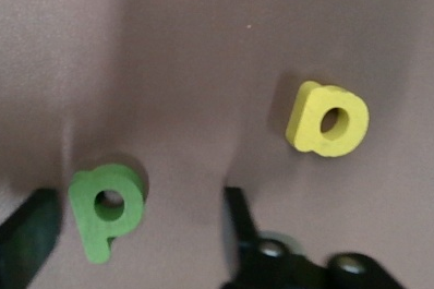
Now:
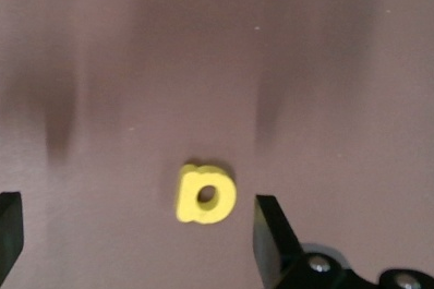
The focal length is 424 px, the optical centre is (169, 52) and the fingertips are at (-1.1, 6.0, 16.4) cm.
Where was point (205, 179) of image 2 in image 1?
[334, 98]
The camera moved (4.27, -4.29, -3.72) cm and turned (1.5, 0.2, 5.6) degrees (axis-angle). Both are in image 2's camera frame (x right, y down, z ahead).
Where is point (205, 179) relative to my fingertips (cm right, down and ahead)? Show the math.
Match in image 1: (334, 98)
Lens distortion: small
With the camera's turn undone = (334, 98) rotated by (-1.5, -0.2, -5.6) degrees = (337, 93)
Shift in x = 337 - 205 = 132 px
Pixels from centre = 337 - 169 = 168 px
Depth = (focal length * move right - pixels from centre * move ahead) / shift = (424 * 4.27 - 168 * (-3.72)) / 132 = (1810.48 - (-624.96)) / 132 = 2435.44 / 132 = 18.5 cm
Right of the camera = (x - centre x) * depth / focal length = (205 - 169) * 18.5 / 424 = 1.6 cm
Down from the camera = (y - centre y) * depth / focal length = (179 - 52) * 18.5 / 424 = 5.5 cm
From the fingertips = (right, down, depth) - fingertips = (1.6, 5.5, 18.5) - (-1.1, 6.0, 16.4) = (2.7, -0.5, 2.1) cm
Would the fingertips close on that exact spot? no
